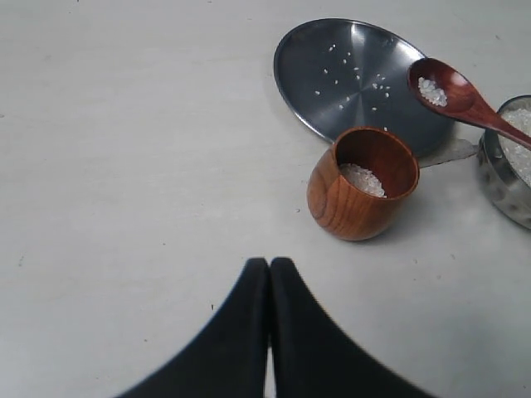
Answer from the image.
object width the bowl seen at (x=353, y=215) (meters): 0.07
